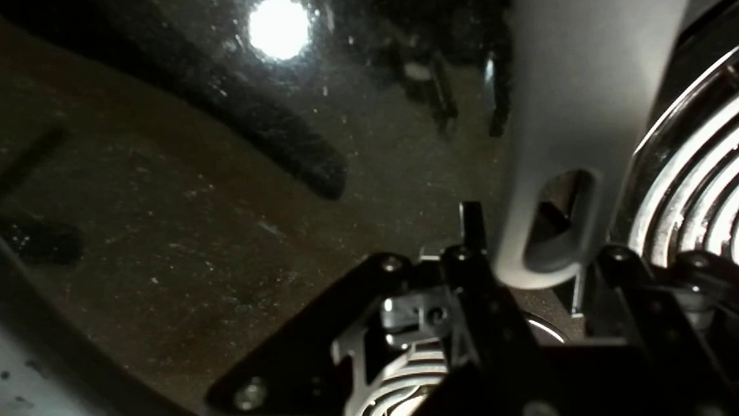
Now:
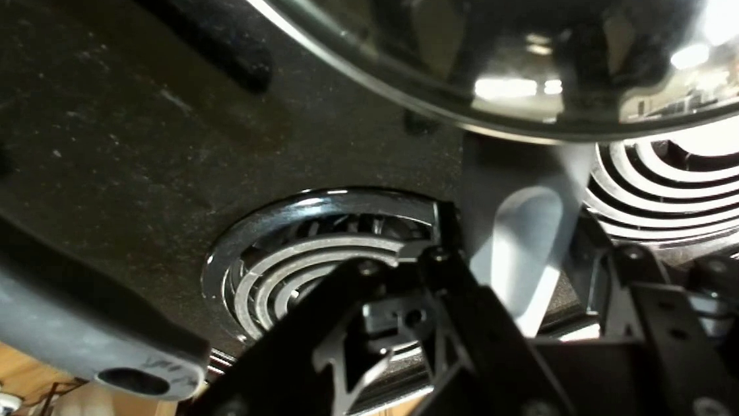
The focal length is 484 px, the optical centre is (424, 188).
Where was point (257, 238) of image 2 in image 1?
hidden
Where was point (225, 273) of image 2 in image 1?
hidden
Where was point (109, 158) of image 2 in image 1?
[203, 283]
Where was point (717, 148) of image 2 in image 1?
out of view
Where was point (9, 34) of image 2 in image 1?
[127, 180]
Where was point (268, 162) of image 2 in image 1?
hidden
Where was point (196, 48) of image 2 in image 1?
[296, 183]
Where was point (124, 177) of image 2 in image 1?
[214, 299]
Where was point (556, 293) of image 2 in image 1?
hidden
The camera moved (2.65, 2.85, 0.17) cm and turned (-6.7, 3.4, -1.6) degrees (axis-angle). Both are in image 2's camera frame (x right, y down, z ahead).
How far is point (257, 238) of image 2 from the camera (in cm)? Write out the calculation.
In image 1: hidden, so can't triangulate
Estimated depth: about 26.2 cm
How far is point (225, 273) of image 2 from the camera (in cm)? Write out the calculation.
In image 1: hidden, so can't triangulate
Estimated depth: about 28.0 cm
